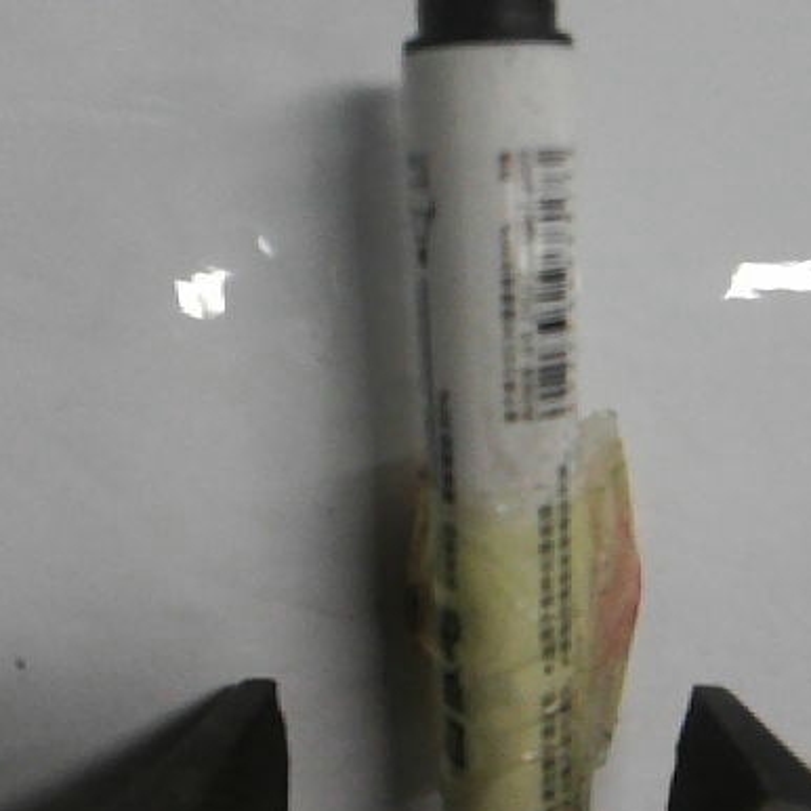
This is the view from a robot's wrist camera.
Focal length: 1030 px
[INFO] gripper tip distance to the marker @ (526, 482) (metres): 0.035
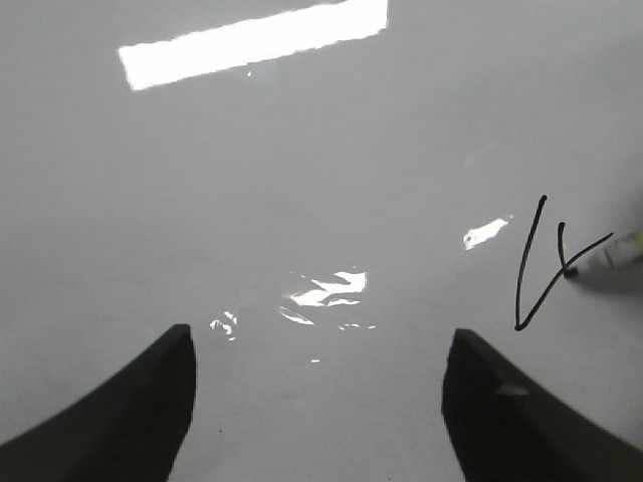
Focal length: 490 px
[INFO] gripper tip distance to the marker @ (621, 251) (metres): 0.202
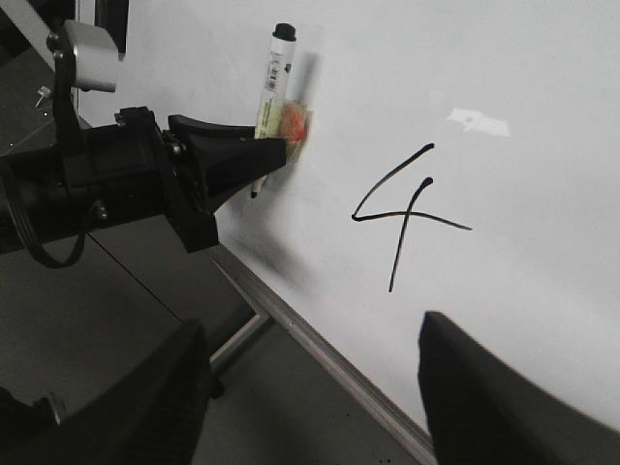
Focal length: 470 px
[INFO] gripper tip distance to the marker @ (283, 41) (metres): 0.237
